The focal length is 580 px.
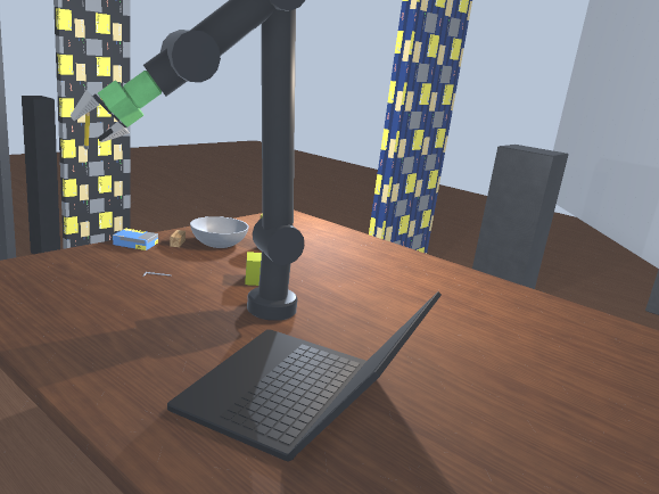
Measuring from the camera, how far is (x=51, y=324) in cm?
101.3

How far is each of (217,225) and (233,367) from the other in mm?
727

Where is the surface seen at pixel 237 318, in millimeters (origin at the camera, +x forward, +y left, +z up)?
(1134, 183, -141)

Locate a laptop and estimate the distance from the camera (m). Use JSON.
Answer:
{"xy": [285, 388], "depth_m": 0.892}

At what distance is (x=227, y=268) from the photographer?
4.542 ft

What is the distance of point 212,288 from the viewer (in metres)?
1.257

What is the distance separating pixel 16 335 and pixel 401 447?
0.670m

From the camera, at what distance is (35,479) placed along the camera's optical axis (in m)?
1.491

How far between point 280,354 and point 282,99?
0.445 meters

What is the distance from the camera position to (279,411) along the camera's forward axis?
83.3 centimetres

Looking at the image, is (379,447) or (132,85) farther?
(132,85)

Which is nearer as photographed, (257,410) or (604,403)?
(257,410)

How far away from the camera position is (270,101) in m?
1.021

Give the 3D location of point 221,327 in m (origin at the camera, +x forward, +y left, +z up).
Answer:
(1.088, 0.206, -0.153)

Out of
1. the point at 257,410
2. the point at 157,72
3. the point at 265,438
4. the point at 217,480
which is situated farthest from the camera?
the point at 157,72

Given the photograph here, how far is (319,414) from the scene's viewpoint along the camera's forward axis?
84.0cm

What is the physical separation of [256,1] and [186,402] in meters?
0.638

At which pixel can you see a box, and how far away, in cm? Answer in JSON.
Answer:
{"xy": [136, 239], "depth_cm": 142.8}

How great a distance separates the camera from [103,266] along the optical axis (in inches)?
51.13

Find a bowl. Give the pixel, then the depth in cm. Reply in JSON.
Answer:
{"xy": [219, 227], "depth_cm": 159.8}
